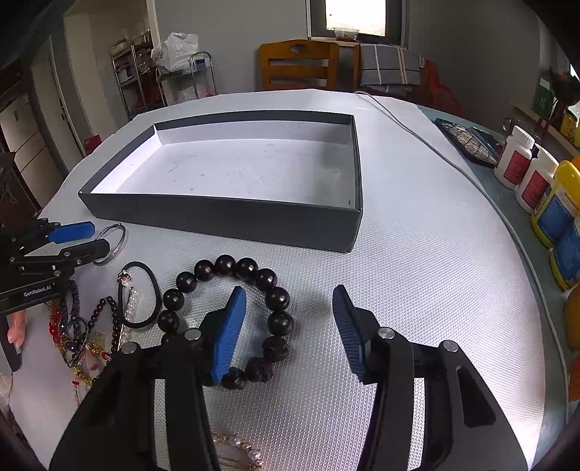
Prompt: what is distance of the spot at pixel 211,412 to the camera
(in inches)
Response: The spot at pixel 211,412 sits about 3.5 in away.

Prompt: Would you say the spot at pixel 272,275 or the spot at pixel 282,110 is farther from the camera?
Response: The spot at pixel 282,110 is further away.

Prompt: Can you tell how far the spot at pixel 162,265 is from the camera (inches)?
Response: Maybe 6.0 in.

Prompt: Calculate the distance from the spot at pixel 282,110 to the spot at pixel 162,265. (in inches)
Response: About 8.4 in apart.

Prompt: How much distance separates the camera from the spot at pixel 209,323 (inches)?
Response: I'd say 3.3 in.

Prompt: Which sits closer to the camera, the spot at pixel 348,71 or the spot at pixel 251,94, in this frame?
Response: the spot at pixel 251,94

